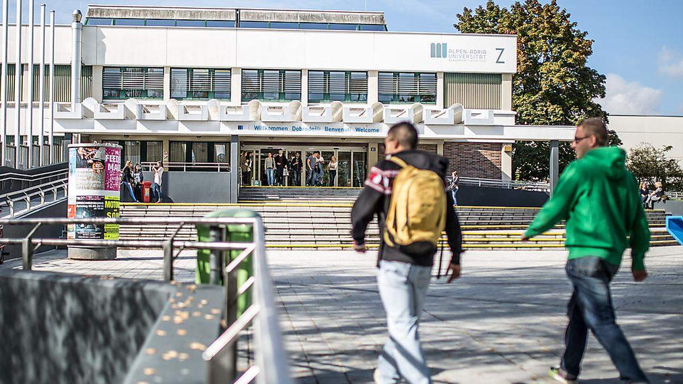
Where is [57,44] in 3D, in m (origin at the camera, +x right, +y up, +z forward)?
(-15.00, 7.79, 37.22)

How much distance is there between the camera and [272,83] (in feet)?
125

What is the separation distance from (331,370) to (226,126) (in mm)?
26504

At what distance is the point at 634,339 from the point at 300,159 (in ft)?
101

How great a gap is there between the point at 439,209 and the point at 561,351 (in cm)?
268

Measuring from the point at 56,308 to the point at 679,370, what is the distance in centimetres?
530

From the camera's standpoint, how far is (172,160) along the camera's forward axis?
37.2 metres

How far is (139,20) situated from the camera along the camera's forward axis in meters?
41.8

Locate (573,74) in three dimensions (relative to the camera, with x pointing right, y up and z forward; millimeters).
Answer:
(14197, 7212, 43094)

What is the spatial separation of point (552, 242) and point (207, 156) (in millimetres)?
19803

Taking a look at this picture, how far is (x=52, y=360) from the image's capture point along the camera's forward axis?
21.0ft

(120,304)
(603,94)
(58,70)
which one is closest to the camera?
(120,304)

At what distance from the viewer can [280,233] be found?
78.3 ft

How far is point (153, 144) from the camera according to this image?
121 feet

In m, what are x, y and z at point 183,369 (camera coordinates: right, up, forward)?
(-0.92, -1.04, 4.11)

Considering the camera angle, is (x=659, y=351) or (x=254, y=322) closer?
(x=254, y=322)

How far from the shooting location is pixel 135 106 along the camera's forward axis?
31.1 meters

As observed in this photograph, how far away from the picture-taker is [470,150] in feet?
128

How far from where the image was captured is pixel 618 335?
4.46 metres

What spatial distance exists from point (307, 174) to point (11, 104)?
15630mm

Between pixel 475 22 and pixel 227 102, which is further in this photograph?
pixel 475 22

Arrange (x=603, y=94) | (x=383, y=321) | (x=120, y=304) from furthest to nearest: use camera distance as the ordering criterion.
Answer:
(x=603, y=94) > (x=383, y=321) > (x=120, y=304)

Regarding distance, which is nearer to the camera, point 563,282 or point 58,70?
point 563,282
